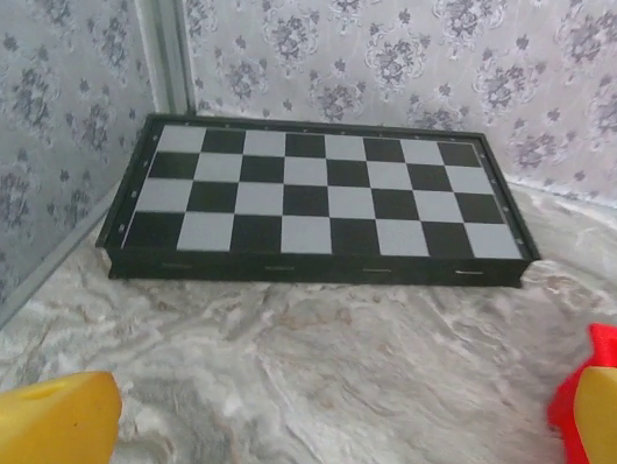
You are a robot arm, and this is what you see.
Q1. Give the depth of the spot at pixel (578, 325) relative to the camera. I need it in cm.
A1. 37.6 cm

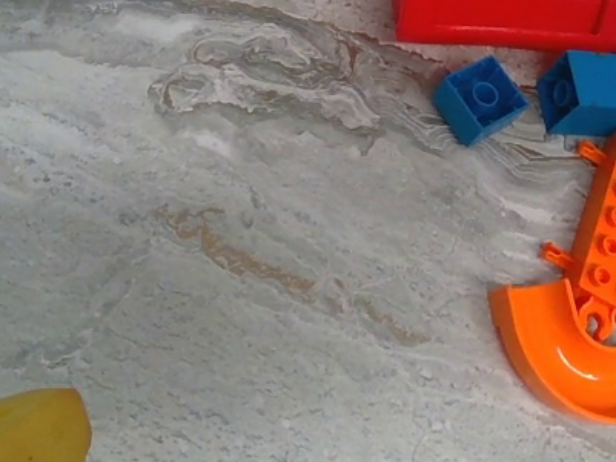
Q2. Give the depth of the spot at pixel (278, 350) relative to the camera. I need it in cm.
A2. 24.7 cm

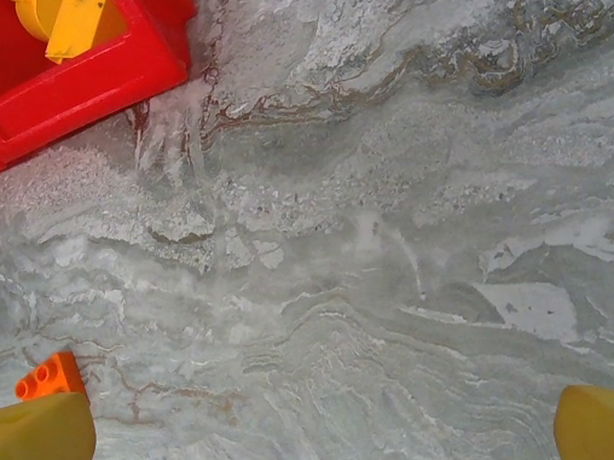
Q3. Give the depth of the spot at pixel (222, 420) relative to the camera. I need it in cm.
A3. 20.9 cm

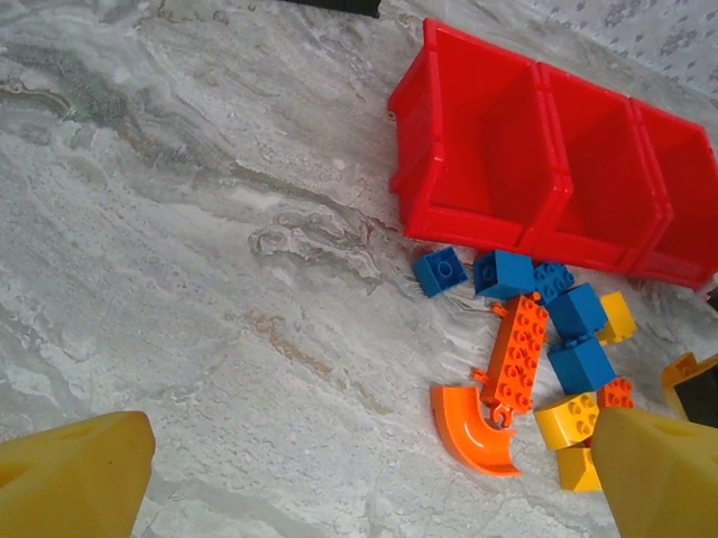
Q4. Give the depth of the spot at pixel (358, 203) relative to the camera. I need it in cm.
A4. 37.0 cm

